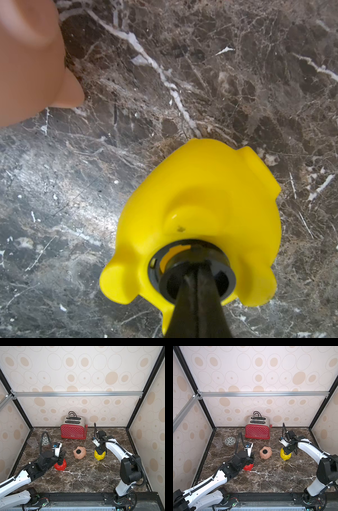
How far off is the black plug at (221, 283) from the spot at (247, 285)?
19 millimeters
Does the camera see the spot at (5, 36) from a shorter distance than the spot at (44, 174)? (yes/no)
yes
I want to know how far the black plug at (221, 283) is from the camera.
90 millimeters
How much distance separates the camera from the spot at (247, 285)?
97 millimeters
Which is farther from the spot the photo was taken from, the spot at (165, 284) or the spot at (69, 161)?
the spot at (69, 161)
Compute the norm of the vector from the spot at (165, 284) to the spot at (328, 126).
214 millimeters
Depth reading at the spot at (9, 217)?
201 millimeters
